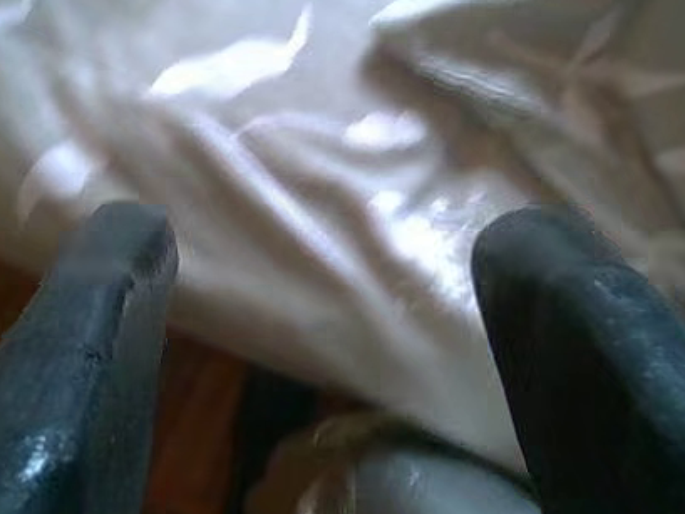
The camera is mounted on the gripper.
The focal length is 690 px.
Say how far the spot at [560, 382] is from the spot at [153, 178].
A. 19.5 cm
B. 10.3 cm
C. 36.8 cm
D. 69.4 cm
A

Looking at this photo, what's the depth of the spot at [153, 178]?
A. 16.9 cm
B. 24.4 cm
B

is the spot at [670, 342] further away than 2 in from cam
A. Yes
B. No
A

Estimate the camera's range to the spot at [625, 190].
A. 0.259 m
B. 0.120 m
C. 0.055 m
A

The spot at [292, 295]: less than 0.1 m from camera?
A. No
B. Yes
A

